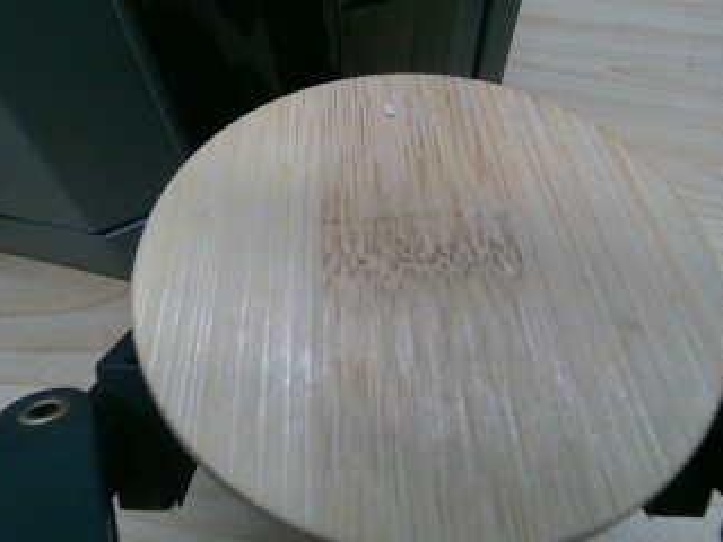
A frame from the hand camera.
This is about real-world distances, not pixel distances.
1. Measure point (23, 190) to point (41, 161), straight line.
1.9 cm.
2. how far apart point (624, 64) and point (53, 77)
23.1 cm.
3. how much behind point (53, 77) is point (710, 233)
7.2 cm.
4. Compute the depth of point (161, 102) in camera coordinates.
10.8 cm.
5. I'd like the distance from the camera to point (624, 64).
22.7 cm.
